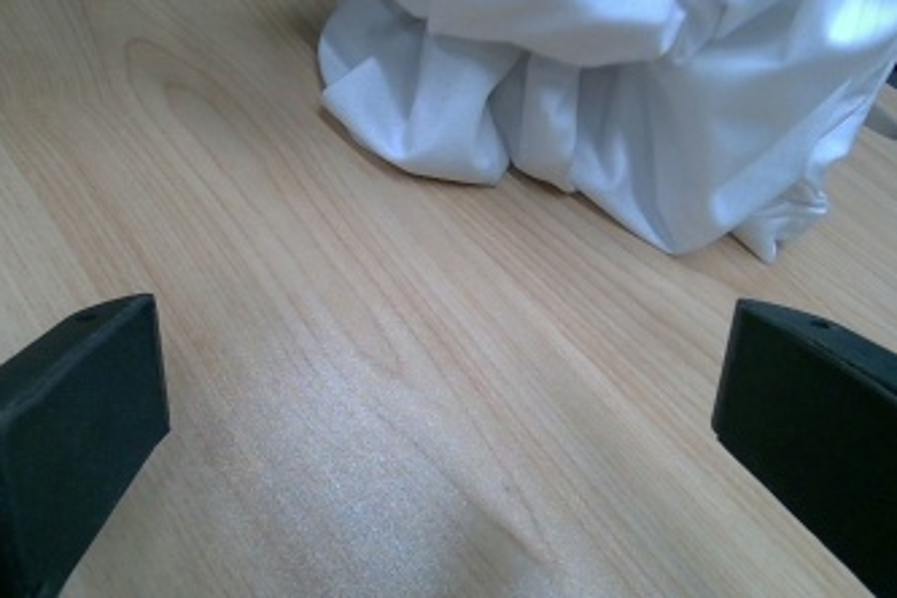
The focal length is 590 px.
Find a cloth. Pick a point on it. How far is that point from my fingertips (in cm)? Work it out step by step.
Where the fingertips would meet: at (433, 308), depth ≈ 11.2 cm
Cloth: at (626, 74), depth ≈ 16.9 cm
Forward = object depth - fingertip depth = 16.9 - 11.2 = 5.7 cm
Right of the fingertips ≈ 6.1 cm
Down from the fingertips ≈ -6.5 cm
Straight-line distance = sqrt(forward^2 + right^2 + down^2) = sqrt(5.7^2 + 6.1^2 + (-6.5)^2) = 10.6 cm
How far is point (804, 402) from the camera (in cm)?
7.4
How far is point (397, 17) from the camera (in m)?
0.171
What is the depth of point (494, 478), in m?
0.121
